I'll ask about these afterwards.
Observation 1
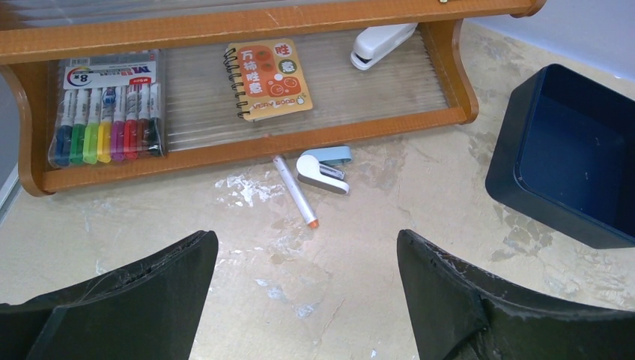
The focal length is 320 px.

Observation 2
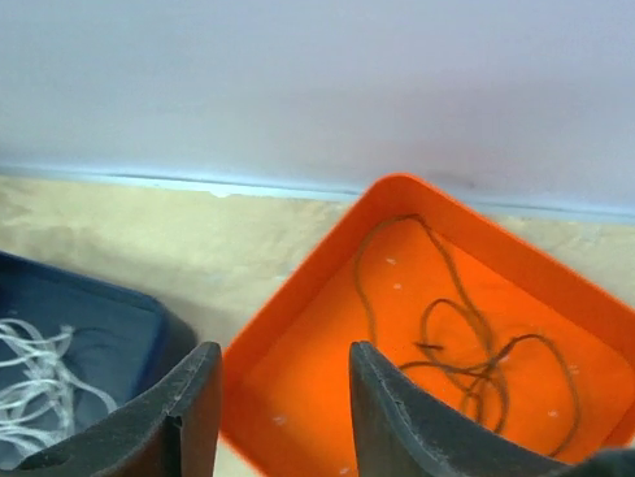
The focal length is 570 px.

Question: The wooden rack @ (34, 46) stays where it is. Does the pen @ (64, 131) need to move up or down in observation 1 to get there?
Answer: Up.

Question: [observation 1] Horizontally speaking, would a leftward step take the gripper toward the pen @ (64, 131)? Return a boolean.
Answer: True

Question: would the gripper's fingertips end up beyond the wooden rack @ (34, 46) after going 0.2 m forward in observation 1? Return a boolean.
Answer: True

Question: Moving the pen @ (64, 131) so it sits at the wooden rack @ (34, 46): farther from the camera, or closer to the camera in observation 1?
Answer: Closer.

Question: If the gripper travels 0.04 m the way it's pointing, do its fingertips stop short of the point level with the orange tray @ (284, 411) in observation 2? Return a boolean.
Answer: True

